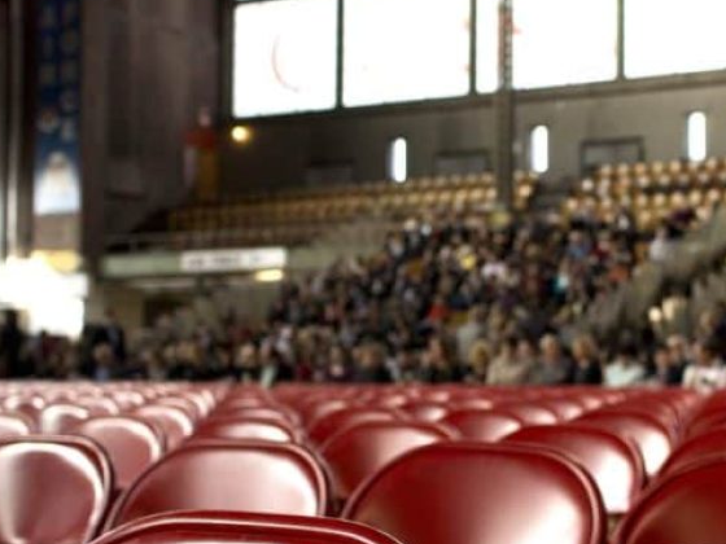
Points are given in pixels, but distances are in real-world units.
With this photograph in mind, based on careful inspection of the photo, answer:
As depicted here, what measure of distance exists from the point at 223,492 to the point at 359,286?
67.8 feet

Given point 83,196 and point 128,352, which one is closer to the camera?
point 128,352

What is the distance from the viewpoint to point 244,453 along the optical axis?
148 inches

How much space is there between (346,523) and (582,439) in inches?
117

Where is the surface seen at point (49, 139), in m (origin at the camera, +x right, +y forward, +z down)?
(-7.30, 33.74, -3.12)

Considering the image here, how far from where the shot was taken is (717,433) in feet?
15.4

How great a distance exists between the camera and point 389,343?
830 inches

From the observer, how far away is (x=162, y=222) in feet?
114

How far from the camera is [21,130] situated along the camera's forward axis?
3473 centimetres

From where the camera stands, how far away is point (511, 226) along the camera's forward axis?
78.9ft

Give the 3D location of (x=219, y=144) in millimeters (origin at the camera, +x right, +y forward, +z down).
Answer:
(-3610, 36002, -3252)

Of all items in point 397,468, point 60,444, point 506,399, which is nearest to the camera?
point 397,468

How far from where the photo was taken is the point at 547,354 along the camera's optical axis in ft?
51.2

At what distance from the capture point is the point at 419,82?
109ft

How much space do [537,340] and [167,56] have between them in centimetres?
1889

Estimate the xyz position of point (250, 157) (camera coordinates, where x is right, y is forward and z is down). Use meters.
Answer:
(-2.80, 35.65, -2.90)

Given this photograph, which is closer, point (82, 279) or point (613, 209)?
point (613, 209)

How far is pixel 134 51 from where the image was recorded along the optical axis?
1353 inches

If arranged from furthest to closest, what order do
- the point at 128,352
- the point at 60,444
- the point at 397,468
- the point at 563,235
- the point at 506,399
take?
the point at 128,352 → the point at 563,235 → the point at 506,399 → the point at 60,444 → the point at 397,468

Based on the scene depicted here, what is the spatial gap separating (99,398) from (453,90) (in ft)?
76.8

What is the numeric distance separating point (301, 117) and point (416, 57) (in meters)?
3.49

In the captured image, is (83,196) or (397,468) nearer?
(397,468)

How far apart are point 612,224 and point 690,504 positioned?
20199 millimetres
